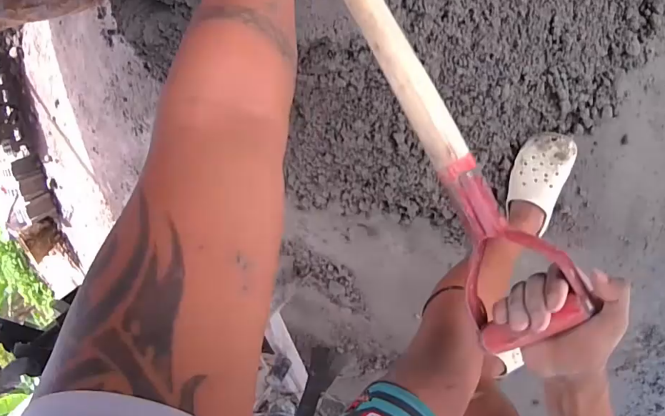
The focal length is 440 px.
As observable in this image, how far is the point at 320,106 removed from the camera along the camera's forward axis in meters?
0.853

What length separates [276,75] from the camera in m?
0.282

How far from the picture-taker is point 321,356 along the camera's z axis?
1.980 feet

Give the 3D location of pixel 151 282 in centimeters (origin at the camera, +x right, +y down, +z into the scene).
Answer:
(-7.5, 3.2, 17.2)

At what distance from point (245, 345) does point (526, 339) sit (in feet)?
0.885

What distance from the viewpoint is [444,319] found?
61.7 cm

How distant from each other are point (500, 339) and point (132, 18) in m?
0.797

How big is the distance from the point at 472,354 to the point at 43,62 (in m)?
2.496

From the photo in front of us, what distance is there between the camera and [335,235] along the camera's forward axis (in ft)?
4.526

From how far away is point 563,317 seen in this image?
33.1 cm

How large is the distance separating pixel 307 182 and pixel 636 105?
0.866 m

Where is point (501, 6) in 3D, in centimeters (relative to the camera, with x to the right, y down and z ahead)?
(27.0, -32.2, 62.3)

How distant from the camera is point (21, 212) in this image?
258.9 cm

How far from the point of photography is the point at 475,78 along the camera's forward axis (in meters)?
0.733

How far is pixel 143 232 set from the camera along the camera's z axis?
0.188m

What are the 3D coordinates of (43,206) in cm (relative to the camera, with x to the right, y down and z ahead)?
(-199.7, 5.5, 257.8)
